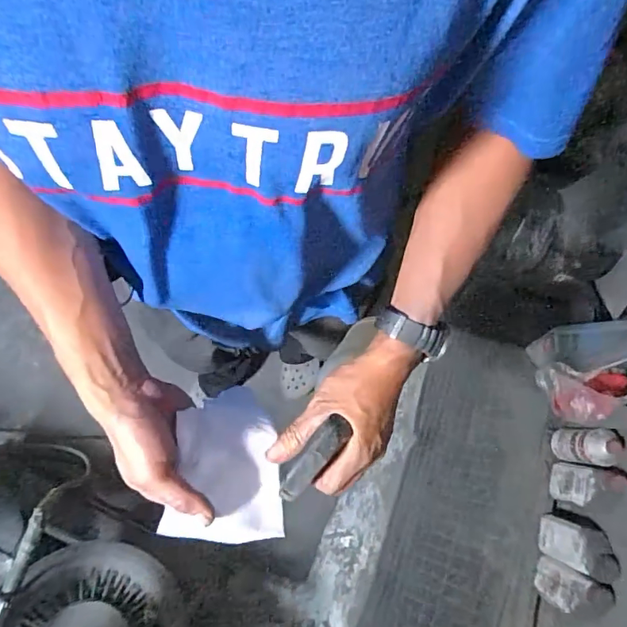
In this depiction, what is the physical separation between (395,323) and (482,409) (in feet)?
3.202

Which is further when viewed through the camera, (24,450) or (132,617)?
(24,450)

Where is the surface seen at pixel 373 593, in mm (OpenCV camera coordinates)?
(150, 700, 1192)

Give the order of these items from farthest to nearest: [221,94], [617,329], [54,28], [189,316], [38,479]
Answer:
[38,479], [617,329], [189,316], [221,94], [54,28]

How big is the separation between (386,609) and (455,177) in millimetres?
1159

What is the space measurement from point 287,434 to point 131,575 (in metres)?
0.829

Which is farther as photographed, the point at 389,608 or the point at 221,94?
the point at 389,608

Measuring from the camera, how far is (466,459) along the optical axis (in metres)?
1.253

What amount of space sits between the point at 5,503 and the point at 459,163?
114.5cm

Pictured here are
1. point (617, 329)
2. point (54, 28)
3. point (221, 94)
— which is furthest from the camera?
point (617, 329)

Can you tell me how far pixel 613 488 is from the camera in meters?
1.013

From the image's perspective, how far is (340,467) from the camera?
16.67 inches

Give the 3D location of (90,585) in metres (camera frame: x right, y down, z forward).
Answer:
(-0.457, 0.556, 0.976)

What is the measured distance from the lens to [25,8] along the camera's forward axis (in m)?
0.188

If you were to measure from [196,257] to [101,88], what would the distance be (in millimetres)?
157

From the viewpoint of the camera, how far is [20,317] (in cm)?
136.4

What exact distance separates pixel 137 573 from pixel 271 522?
0.755 metres

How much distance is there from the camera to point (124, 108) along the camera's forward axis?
0.229 m

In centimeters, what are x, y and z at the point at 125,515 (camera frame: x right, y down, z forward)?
(-47.0, 50.6, 119.5)

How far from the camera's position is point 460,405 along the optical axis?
1.293 m

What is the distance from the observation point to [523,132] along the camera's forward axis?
334 mm

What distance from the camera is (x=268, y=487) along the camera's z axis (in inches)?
18.40
